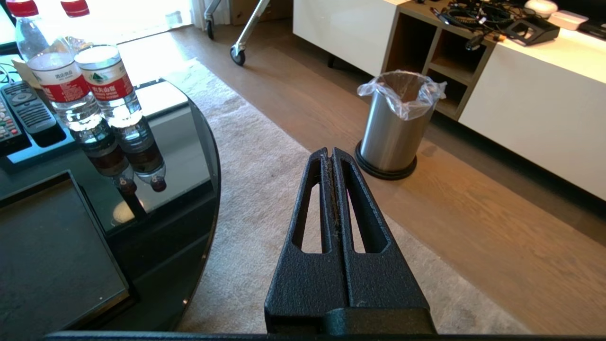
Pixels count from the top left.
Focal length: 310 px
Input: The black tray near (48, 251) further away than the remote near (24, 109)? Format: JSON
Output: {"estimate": false}
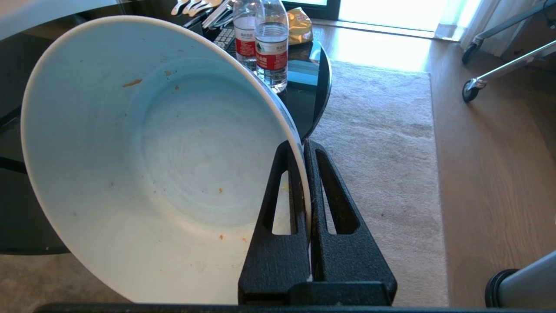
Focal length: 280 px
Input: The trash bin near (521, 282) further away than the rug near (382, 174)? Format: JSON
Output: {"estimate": false}
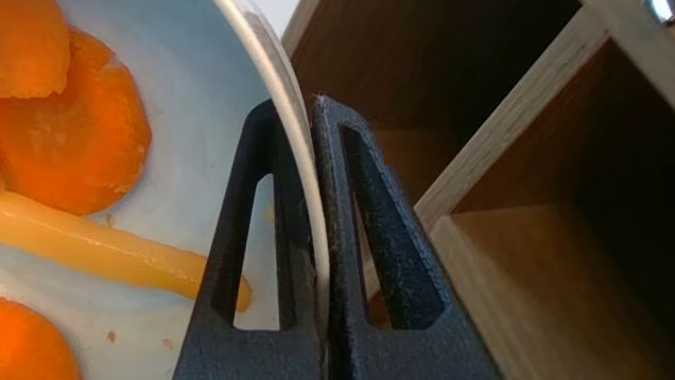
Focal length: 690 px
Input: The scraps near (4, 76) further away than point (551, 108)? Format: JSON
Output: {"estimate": false}
